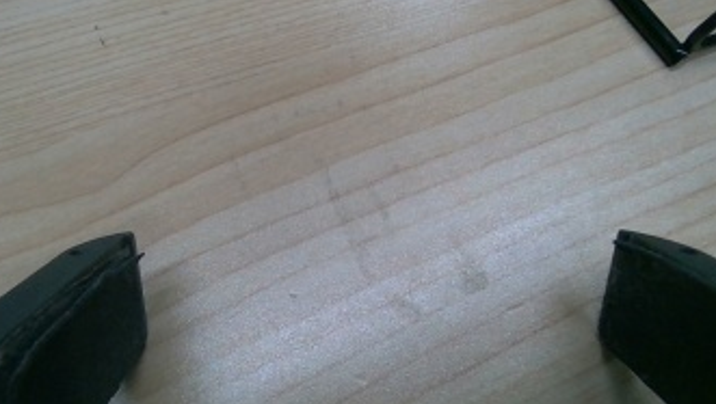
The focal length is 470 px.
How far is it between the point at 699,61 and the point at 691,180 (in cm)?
3.8

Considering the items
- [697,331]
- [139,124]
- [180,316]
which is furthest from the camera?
[139,124]

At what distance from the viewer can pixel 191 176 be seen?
11.1cm

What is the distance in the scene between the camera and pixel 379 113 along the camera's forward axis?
12.1 centimetres

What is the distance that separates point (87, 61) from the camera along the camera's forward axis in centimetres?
12.4

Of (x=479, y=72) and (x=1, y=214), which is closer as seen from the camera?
(x=1, y=214)

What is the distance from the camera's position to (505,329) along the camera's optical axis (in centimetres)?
9.9

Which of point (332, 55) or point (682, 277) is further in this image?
point (332, 55)

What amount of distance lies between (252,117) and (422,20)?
0.056m

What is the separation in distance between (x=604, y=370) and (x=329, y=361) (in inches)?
2.19

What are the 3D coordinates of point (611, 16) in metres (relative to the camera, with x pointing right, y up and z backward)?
(0.071, 0.052, -0.139)

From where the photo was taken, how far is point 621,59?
5.23 inches

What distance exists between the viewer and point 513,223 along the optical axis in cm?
11.0

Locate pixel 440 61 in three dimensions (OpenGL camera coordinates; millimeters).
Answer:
(22, 38, -130)

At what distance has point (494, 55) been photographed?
0.131 meters

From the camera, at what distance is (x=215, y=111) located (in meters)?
0.120

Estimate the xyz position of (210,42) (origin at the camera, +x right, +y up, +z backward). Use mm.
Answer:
(-41, 44, -129)

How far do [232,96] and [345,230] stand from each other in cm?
4.8

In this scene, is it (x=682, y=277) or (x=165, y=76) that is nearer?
(x=682, y=277)

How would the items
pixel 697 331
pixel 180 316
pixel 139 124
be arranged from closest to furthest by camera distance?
pixel 697 331 → pixel 180 316 → pixel 139 124

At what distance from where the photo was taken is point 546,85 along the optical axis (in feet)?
0.419

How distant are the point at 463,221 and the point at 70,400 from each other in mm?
84
